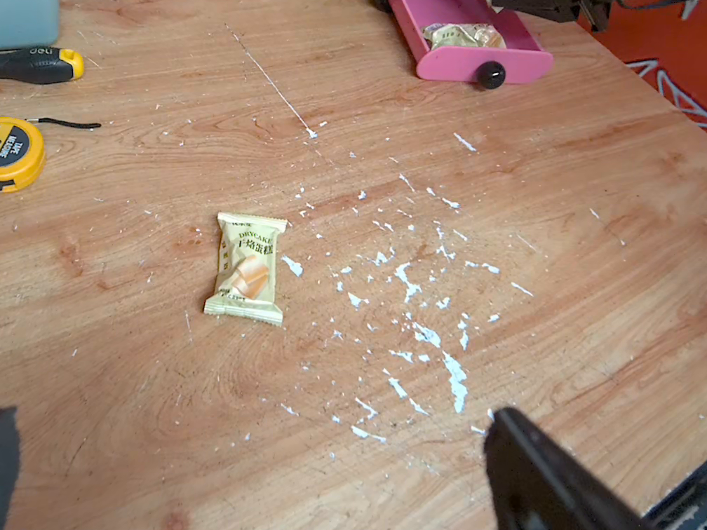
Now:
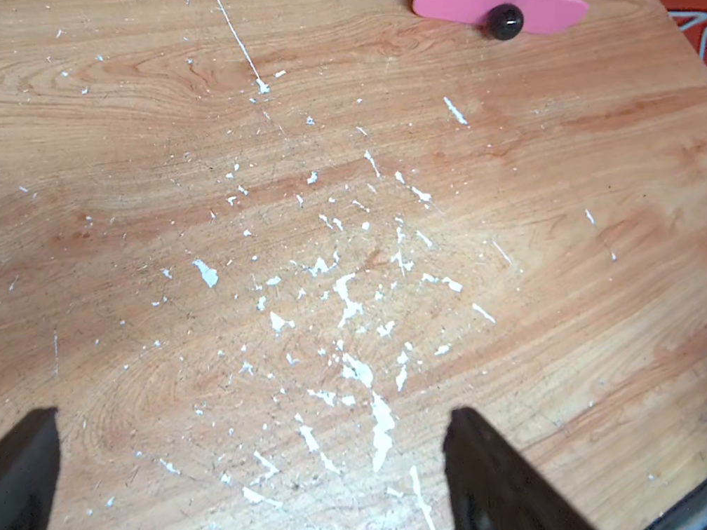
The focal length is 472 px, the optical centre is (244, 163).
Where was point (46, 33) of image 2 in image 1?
[147, 107]
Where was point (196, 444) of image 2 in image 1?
[308, 392]
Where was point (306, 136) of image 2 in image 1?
[351, 165]
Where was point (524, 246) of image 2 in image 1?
[544, 237]
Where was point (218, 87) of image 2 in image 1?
[278, 135]
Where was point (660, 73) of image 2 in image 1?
[627, 106]
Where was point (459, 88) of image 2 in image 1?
[464, 126]
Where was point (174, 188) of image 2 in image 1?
[257, 207]
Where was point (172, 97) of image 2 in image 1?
[245, 144]
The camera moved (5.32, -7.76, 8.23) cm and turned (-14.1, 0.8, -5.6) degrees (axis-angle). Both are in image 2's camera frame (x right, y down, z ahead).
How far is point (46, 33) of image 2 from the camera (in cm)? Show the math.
Match in image 1: (147, 107)
Lens distortion: small, but non-square pixels can throw off triangulation
Depth ≈ 33.0 cm
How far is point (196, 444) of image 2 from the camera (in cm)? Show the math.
Match in image 1: (308, 392)
Lens distortion: small, but non-square pixels can throw off triangulation
Depth ≈ 25.6 cm
